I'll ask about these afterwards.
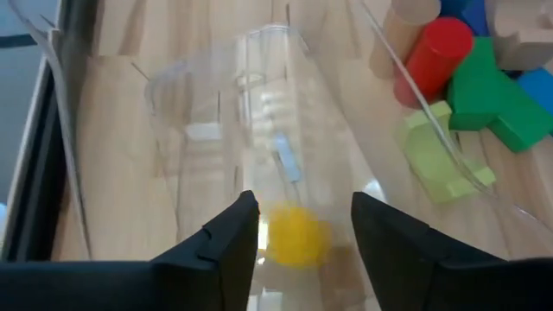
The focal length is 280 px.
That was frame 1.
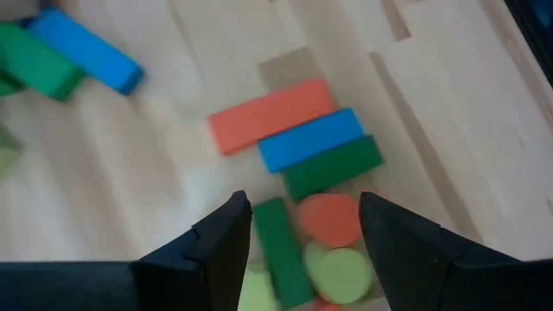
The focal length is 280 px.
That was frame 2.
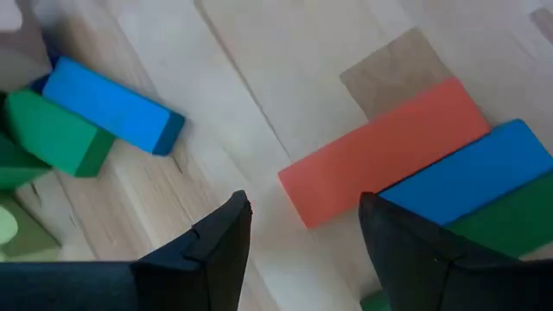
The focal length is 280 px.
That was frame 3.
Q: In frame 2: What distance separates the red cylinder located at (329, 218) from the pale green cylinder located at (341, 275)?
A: Best guess: 3.1 cm.
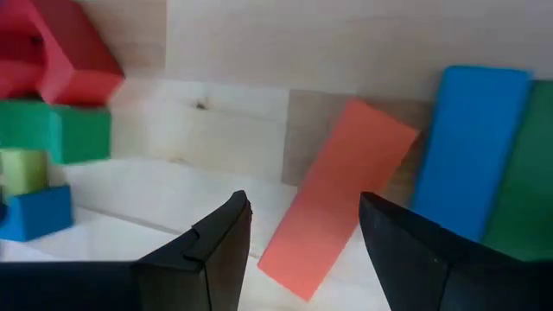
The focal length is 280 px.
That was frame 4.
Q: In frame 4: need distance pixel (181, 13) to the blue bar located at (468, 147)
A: Looks like 14.8 cm.
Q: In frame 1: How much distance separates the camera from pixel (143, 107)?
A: 24.1 cm from the camera.
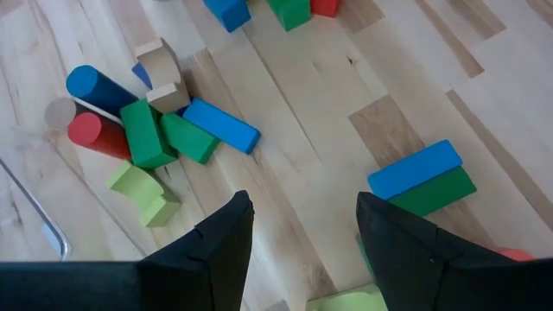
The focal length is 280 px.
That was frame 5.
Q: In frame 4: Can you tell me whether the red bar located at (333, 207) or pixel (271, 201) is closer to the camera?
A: Closer: the red bar located at (333, 207)
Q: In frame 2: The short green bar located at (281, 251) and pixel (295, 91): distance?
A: 11.5 cm or so.
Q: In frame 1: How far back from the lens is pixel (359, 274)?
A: That's 19.0 cm.
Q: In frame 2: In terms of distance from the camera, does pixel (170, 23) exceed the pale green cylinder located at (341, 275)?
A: yes
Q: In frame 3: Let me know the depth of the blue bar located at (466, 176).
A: About 11.9 cm.
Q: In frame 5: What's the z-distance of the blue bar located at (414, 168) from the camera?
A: Looks like 23.8 cm.
